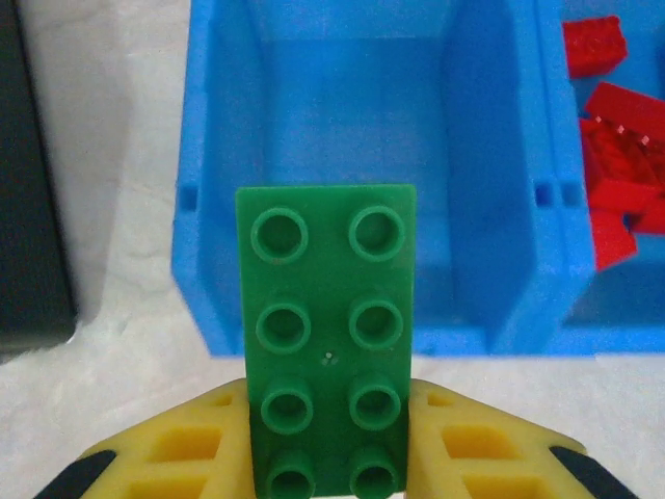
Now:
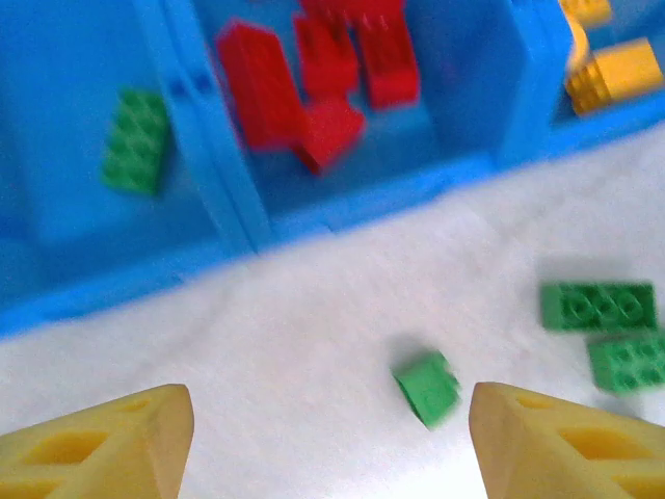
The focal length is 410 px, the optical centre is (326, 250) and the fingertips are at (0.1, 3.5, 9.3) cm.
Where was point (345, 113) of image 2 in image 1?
[623, 234]
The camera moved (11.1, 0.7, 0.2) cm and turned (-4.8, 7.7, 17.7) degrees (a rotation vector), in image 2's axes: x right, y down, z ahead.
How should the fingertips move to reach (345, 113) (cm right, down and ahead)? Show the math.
Match in image 1: (623, 234)
Lens distortion: small
Without the rotation = (623, 234) rotated by (4.8, -7.7, -17.7) degrees = (528, 127)
Shift in x = 528 − 345 = 183 px
Pixels from centre = 528 − 326 = 202 px
Depth = (focal length × move right − pixels from centre × move ahead) / shift = (410 × 11.1 − 202 × 0.2) / 183 = (4551 − 40.4) / 183 = 4510.6 / 183 = 24.6 cm
Right of the camera = (x − centre x) × depth / focal length = (345 − 326) × 24.6 / 410 = 1.1 cm
Down from the camera = (y − centre y) × depth / focal length = (113 − 250) × 24.6 / 410 = -8.2 cm
Offset = (right, down, depth) − fingertips = (1.1, -8.2, 24.6) − (0.1, 3.5, 9.3) = (1.0, -11.7, 15.3) cm
Would the fingertips close on that exact spot? no
